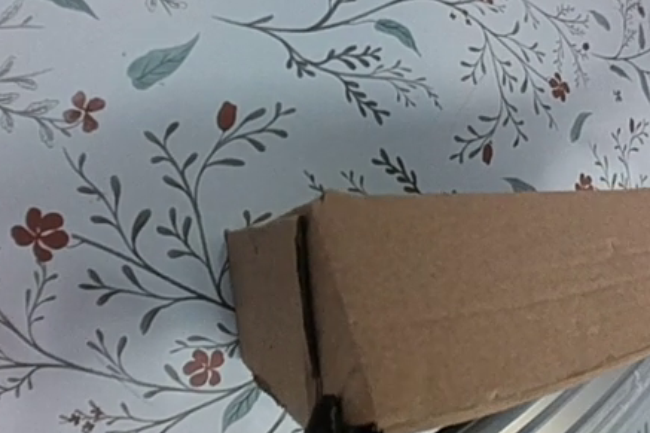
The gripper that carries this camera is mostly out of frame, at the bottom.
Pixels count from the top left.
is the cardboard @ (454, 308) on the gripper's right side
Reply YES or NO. YES
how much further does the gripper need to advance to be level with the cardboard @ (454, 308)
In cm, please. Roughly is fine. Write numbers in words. one centimetre
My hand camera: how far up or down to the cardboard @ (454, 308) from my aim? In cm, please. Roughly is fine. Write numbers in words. up two centimetres
